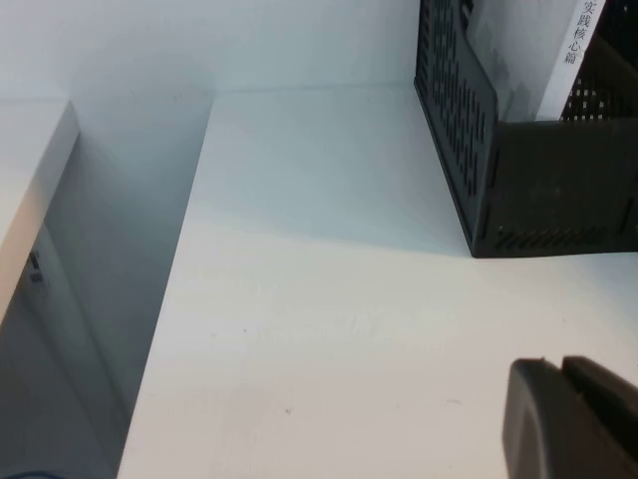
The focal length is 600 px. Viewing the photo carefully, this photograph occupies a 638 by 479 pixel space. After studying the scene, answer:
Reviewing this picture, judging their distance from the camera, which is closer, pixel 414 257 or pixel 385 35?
pixel 414 257

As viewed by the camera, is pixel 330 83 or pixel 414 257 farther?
pixel 330 83

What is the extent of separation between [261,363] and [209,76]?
32.8cm

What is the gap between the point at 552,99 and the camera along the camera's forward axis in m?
0.32

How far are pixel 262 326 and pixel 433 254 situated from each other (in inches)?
4.66

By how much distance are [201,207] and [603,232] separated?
25.5cm

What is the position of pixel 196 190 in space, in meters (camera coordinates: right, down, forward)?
(-0.085, -0.045, 0.432)

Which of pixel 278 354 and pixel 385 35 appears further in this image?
pixel 385 35

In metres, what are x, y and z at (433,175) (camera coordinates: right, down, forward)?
(0.087, -0.057, 0.446)

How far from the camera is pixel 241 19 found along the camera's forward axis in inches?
20.35

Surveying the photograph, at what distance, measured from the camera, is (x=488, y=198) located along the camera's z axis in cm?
34.4

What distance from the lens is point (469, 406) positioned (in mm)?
288

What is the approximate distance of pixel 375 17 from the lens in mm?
526

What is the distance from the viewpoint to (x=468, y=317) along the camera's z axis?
33.3cm

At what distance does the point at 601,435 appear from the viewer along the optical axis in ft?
0.27

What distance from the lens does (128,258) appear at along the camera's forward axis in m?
0.67

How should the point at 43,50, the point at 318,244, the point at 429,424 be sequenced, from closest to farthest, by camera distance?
the point at 429,424
the point at 318,244
the point at 43,50

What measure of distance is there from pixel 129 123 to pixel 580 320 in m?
0.42

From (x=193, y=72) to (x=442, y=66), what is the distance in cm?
22.5

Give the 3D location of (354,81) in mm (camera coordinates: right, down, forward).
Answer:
(36, -159, 561)

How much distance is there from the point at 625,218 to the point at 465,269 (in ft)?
0.32

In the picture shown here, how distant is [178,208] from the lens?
62.9cm

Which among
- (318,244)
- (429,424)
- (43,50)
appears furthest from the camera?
(43,50)
